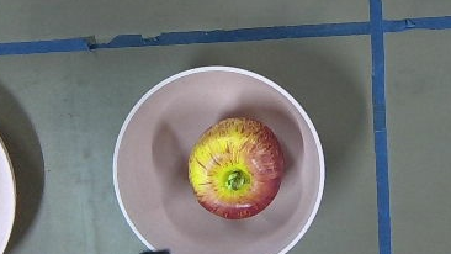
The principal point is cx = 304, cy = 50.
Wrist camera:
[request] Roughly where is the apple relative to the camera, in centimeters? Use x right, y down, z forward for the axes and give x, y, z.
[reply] (-4.9, 8.1, 40.5)
